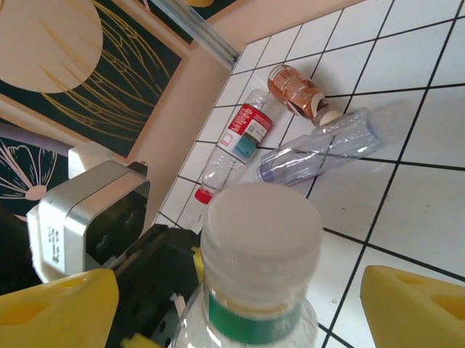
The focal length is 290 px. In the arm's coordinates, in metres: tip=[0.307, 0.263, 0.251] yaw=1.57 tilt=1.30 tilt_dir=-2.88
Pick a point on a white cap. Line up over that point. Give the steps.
White cap: at (262, 232)
Going straight down, the gripper lands: below the image
Gap right in the image ≈ 0.016 m
Gap up in the image ≈ 0.009 m
Image right, in the arm's axes = (cos(yaw), sin(yaw)) = (cos(1.57), sin(1.57)) = (0.001, 1.000)
Image up, in the arm's axes = (-sin(yaw), cos(yaw)) = (-1.000, 0.001)
Move = gap right × image right + gap up × image up = 0.016 × (0.001, 1.000) + 0.009 × (-1.000, 0.001) = (-0.009, 0.016) m
Goal = tip + move = (0.307, 0.263) + (-0.009, 0.016) = (0.298, 0.279) m
Length of the move = √((-0.009)² + 0.016²) = 0.018 m
Lined up before moving (within 0.02 m)? 0.018 < 0.02, so yes
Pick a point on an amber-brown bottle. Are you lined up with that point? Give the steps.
Amber-brown bottle: at (299, 94)
Going straight down, the gripper lands: below the image
Gap right in the image ≈ -0.029 m
Gap up in the image ≈ 0.338 m
Image right, in the arm's axes = (cos(yaw), sin(yaw)) = (cos(1.57), sin(1.57)) = (0.001, 1.000)
Image up, in the arm's axes = (-sin(yaw), cos(yaw)) = (-1.000, 0.001)
Move = gap right × image right + gap up × image up = -0.029 × (0.001, 1.000) + 0.338 × (-1.000, 0.001) = (-0.338, -0.029) m
Goal = tip + move = (0.307, 0.263) + (-0.338, -0.029) = (-0.031, 0.234) m
Length of the move = √((-0.338)² + (-0.029)²) = 0.339 m
Lined up (within 0.02 m)? 0.339 ≥ 0.02, so no
